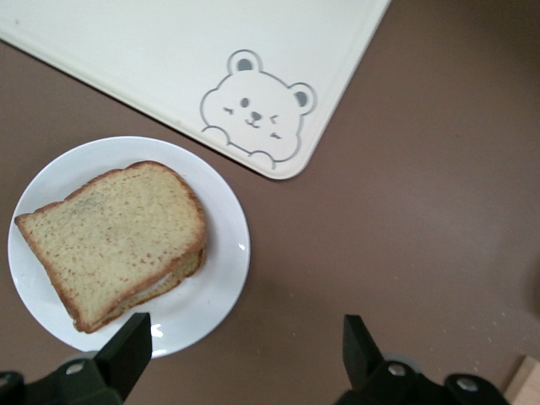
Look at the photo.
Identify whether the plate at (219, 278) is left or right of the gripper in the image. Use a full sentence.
To line up with the plate at (219, 278), the gripper must shift left.
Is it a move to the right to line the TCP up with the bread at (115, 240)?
no
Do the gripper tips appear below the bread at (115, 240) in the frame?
Yes.
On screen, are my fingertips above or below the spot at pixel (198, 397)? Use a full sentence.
In the image, the fingertips are above the spot at pixel (198, 397).
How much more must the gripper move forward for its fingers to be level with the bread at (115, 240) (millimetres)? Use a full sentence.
Counting only the direction the gripper points, the bread at (115, 240) is ahead of the jaw tips by 136 millimetres.
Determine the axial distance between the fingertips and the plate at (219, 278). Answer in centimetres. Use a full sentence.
Projected onto the approach axis, the distance from the fingertips to the plate at (219, 278) comes to 18.9 centimetres.
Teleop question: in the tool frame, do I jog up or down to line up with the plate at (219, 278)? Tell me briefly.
You'd move down.
